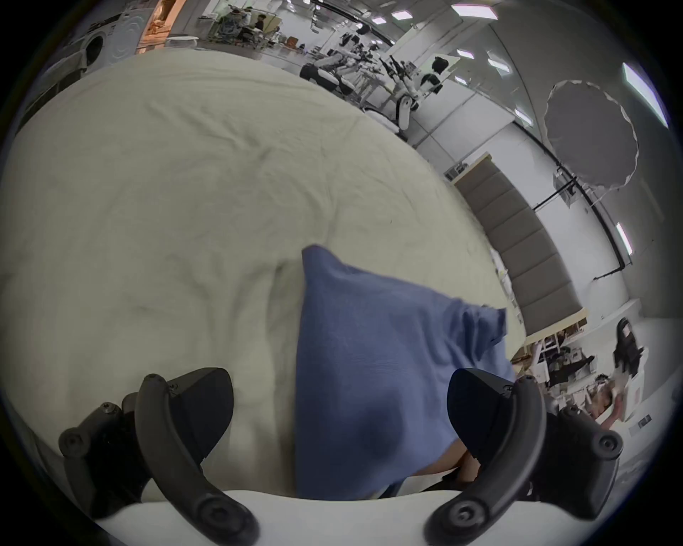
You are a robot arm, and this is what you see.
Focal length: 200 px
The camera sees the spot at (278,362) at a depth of 4 inches.
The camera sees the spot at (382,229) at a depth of 10 inches.
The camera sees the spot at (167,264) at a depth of 4 inches.
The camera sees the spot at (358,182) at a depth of 11 inches.
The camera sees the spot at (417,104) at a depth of 76 inches.
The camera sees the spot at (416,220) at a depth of 13 inches.
